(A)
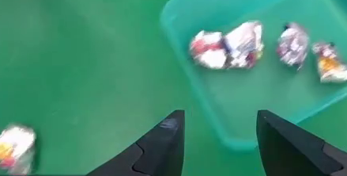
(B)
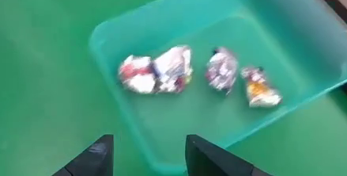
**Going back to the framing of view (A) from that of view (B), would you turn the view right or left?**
left

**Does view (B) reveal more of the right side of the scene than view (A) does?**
yes

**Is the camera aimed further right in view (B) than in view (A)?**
yes

